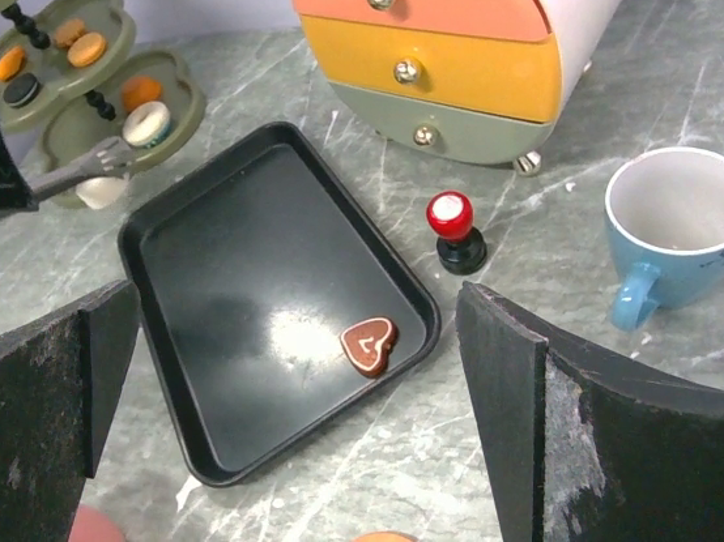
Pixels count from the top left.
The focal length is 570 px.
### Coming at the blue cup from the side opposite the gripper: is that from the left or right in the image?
Right.

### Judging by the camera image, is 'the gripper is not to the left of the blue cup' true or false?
False.

